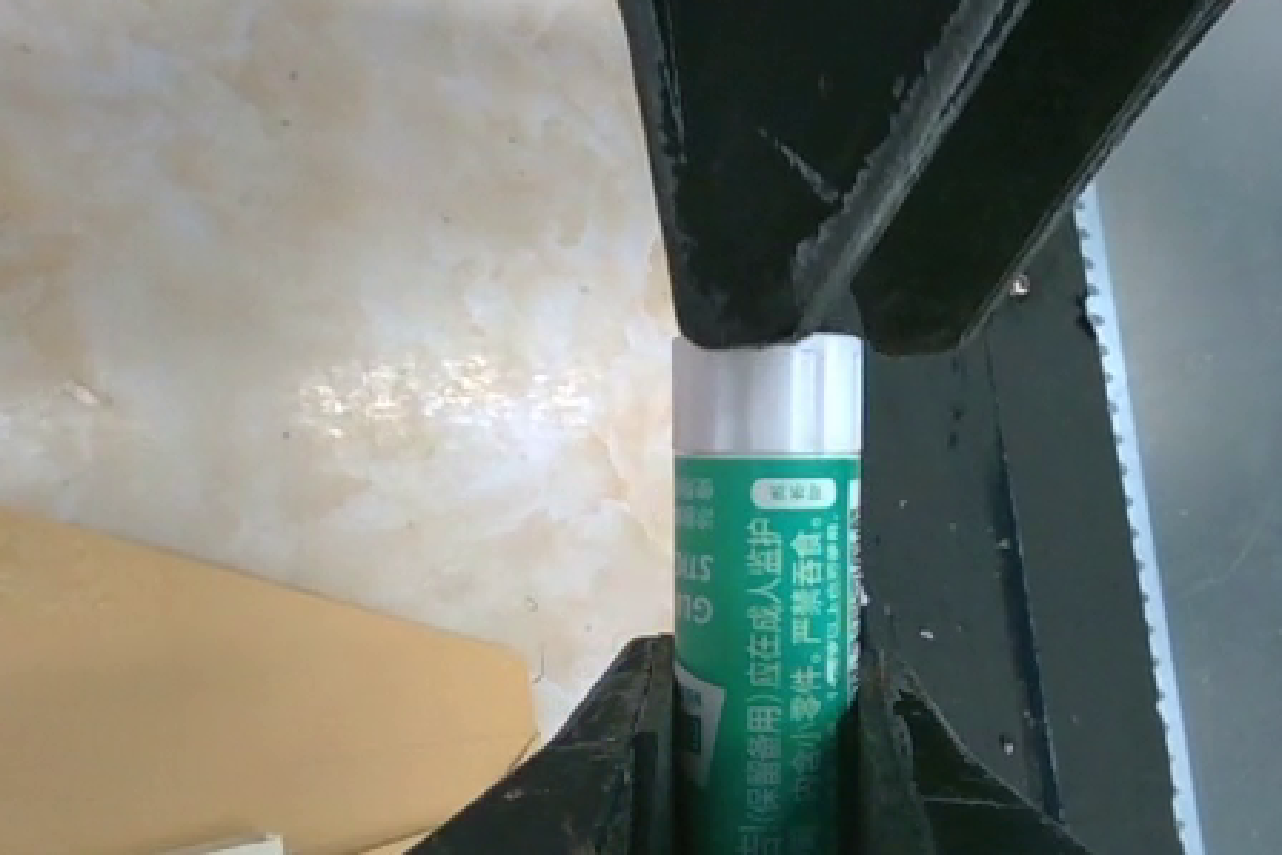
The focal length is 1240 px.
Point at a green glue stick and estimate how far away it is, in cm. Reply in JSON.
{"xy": [765, 396], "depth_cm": 11.9}
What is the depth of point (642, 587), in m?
0.322
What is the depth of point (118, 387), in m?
0.263
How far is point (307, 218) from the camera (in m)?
0.292
